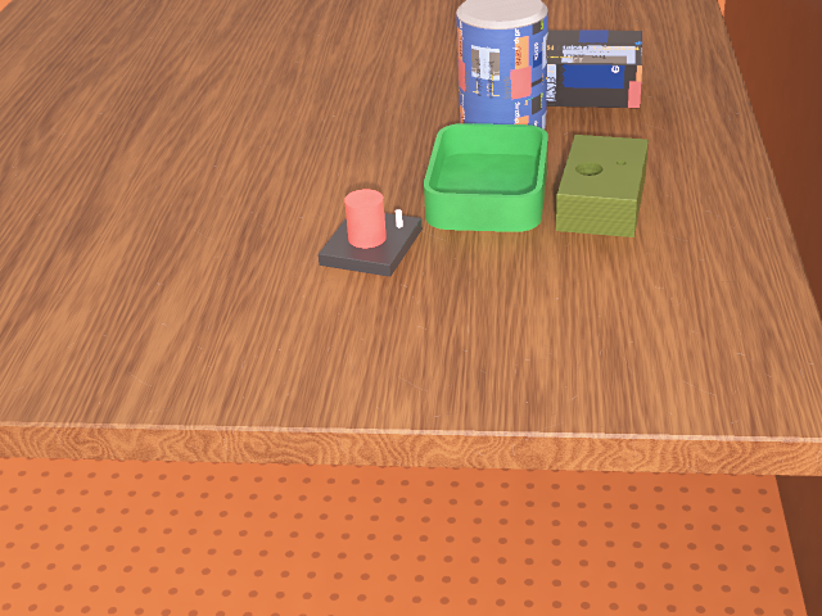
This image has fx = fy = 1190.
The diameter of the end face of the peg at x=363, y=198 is 0.028 m.
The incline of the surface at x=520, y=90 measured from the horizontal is 90°.
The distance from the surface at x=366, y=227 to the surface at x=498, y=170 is 0.158 m.
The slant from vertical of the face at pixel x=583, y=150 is 90°.
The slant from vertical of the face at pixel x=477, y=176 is 90°.
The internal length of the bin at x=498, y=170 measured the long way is 0.110 m.
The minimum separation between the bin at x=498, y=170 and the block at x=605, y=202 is 0.013 m.
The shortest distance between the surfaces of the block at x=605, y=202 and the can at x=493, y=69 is 0.057 m.
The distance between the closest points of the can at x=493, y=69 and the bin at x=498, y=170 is 0.013 m.
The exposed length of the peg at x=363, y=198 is 0.033 m.
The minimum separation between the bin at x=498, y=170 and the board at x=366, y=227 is 0.008 m.
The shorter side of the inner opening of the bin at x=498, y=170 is 0.081 m.
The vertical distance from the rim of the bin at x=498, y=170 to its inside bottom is 0.025 m.
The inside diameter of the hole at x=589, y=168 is 0.021 m.
